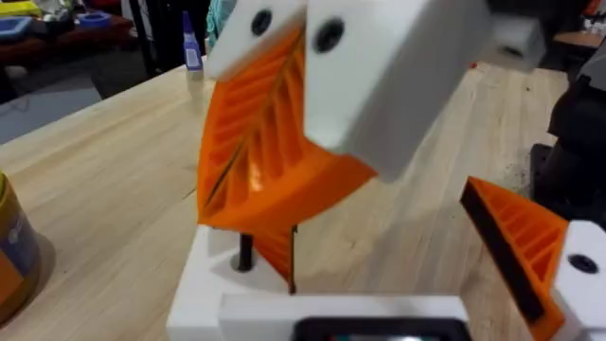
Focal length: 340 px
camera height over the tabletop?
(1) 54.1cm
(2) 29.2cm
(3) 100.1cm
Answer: 2
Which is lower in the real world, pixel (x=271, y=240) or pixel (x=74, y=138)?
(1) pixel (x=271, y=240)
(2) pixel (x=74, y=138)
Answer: 2
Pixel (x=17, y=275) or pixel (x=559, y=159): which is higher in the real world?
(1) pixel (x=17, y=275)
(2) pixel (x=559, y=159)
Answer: 2
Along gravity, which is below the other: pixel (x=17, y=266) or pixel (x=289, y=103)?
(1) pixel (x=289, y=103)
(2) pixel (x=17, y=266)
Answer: 2
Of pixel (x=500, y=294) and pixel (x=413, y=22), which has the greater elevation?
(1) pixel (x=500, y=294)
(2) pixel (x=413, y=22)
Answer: 2
